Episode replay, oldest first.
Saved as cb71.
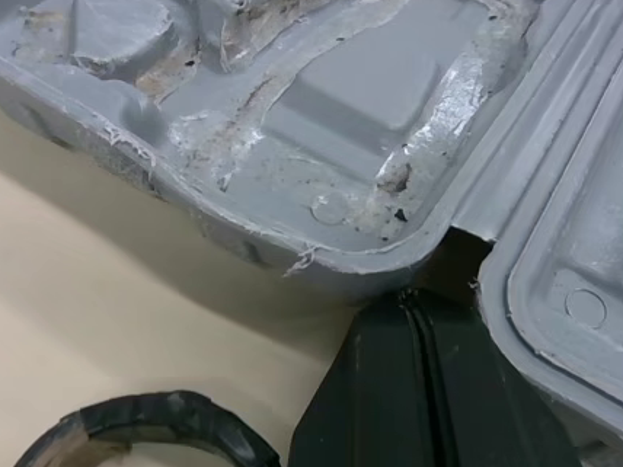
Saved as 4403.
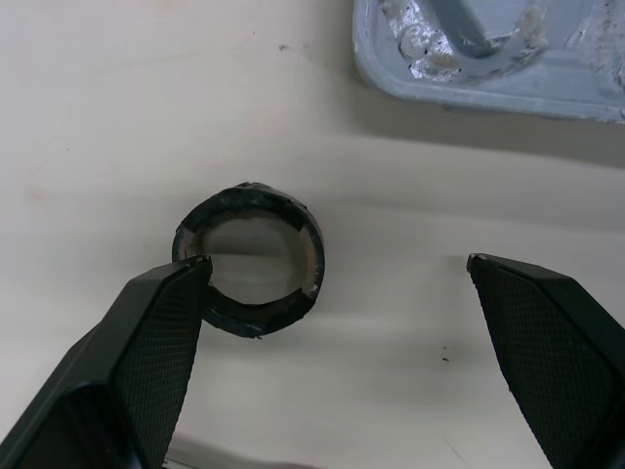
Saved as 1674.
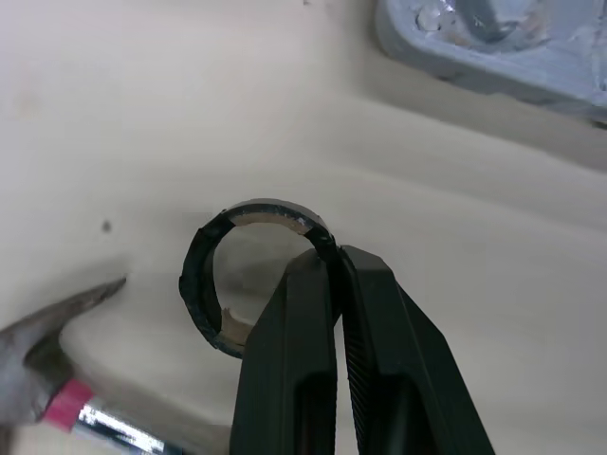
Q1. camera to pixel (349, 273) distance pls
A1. 3.1in

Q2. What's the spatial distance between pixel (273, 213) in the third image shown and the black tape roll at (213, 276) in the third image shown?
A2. 1.1in

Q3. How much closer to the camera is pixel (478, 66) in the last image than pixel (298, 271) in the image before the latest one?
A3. 0.8in

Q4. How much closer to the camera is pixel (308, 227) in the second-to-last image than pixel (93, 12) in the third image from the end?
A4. 0.9in

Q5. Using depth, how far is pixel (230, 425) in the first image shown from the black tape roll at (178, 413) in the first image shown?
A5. 0.3in

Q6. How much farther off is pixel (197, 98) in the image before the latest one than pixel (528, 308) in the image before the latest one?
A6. 1.2in

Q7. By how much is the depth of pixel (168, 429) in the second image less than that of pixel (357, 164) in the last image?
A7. 1.4in

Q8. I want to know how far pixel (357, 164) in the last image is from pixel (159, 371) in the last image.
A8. 3.3in

